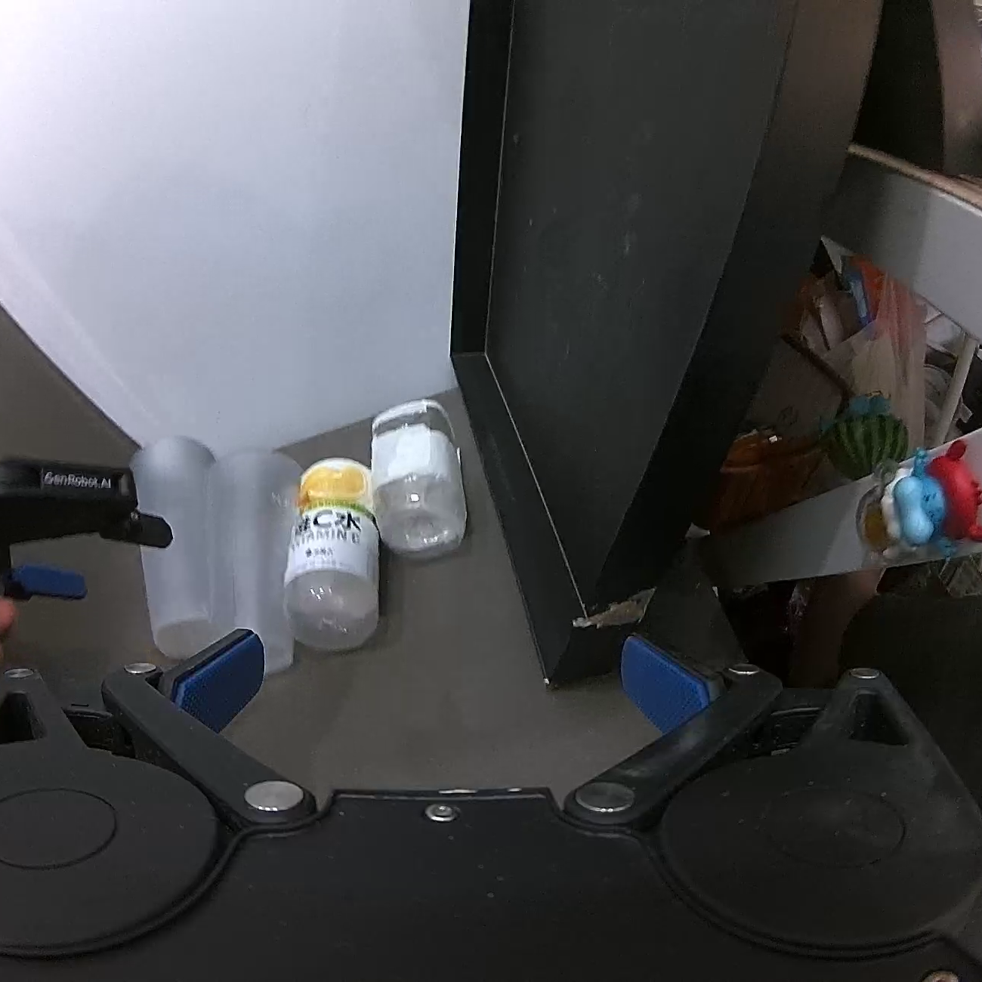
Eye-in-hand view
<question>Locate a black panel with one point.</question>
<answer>577,339</answer>
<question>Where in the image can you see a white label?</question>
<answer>418,451</answer>
